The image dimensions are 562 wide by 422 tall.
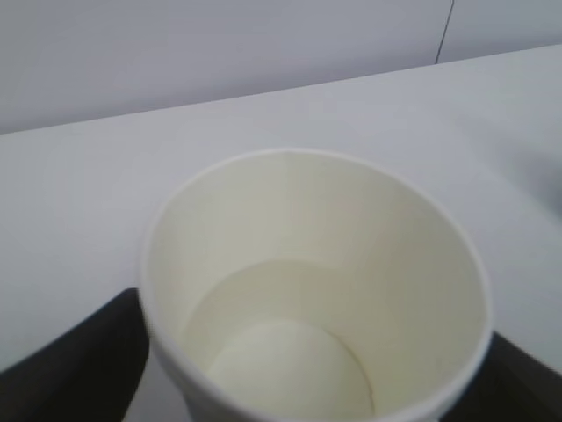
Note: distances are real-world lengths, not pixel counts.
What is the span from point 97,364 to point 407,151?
23.9 centimetres

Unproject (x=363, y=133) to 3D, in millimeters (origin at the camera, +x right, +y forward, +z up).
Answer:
(58, 301, 44)

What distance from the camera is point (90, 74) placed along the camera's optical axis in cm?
28.6

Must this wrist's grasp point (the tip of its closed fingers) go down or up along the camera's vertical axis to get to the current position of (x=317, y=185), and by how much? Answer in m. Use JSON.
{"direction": "up", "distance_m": 0.035}

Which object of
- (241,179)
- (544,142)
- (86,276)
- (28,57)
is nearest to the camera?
(241,179)

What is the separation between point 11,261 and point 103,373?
125mm

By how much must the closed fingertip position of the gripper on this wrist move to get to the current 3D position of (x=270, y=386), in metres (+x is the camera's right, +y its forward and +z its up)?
(-0.006, 0.026, -0.032)

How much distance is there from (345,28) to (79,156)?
234 millimetres

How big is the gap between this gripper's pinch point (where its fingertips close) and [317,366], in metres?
0.044

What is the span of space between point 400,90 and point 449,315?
11.40 inches

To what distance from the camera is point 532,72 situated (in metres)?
0.415

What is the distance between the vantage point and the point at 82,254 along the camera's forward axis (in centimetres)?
19.5

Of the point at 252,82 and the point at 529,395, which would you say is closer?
the point at 529,395

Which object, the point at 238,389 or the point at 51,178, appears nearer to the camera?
the point at 238,389

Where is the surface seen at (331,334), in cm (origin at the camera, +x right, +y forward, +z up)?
(1.9, 16.1, -5.1)

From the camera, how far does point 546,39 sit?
1.633 ft

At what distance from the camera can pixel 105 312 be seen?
0.101 metres

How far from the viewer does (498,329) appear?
7.07 inches

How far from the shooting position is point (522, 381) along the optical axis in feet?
0.256

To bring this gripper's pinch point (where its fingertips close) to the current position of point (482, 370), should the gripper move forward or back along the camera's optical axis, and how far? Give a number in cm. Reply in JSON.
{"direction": "back", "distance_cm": 3.3}

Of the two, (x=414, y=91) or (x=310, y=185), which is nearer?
(x=310, y=185)

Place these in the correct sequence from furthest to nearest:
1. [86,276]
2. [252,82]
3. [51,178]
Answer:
[252,82], [51,178], [86,276]

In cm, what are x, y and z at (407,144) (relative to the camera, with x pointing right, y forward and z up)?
(8.6, 29.3, 3.5)

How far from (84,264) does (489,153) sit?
10.01 inches

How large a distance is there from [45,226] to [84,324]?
0.132 meters

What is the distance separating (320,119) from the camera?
31.3 centimetres

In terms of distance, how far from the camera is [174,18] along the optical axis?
0.291m
